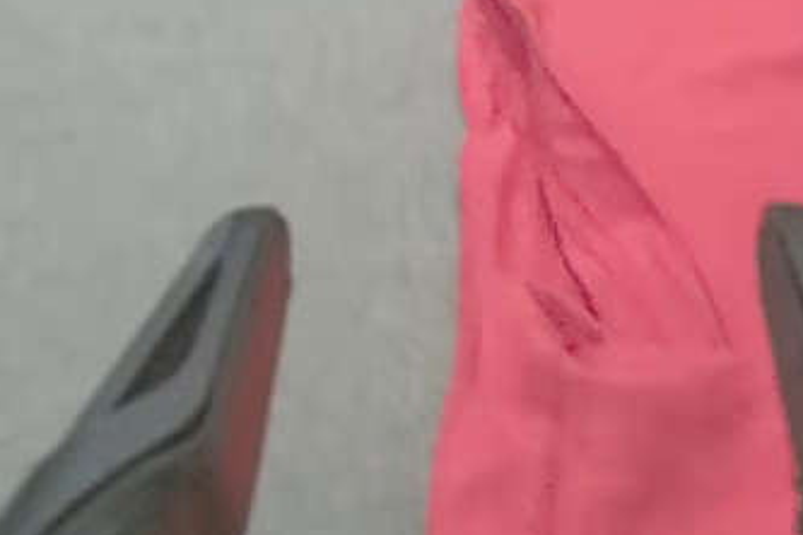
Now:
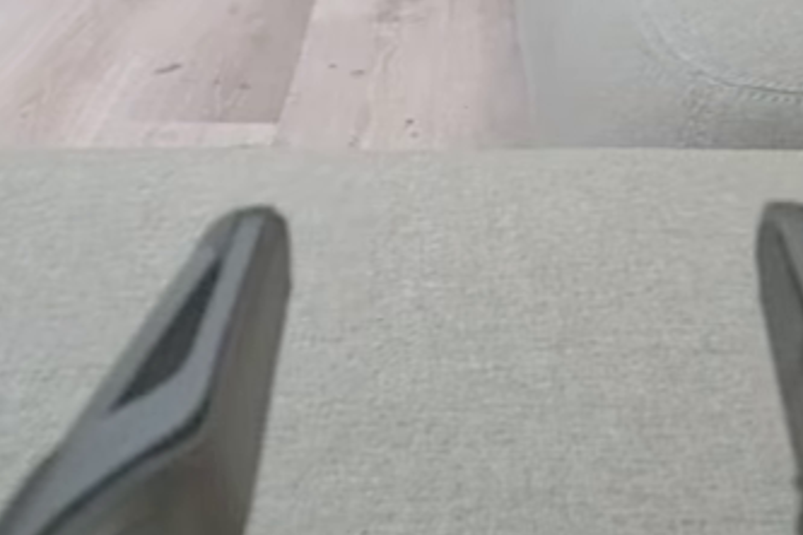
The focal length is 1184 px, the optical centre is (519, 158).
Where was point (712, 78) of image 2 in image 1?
out of view
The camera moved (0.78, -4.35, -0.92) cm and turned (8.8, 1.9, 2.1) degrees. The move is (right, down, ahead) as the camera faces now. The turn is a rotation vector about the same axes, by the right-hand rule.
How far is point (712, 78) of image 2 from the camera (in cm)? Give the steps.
In image 1: out of view, so can't triangulate
Depth by eye ≈ 62.5 cm
